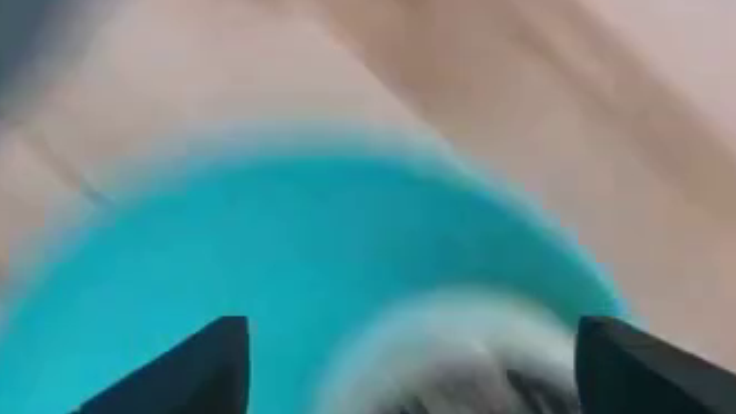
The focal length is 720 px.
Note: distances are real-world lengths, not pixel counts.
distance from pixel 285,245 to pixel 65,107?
Around 8.4 cm, point to point.

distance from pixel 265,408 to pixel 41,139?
Around 10.9 cm, point to point.

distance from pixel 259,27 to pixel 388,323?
Around 9.9 cm, point to point.

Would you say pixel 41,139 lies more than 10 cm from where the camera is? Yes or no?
Yes

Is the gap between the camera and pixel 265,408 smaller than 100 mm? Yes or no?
No

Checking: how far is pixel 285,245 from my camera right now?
Estimated at 20.9 cm.

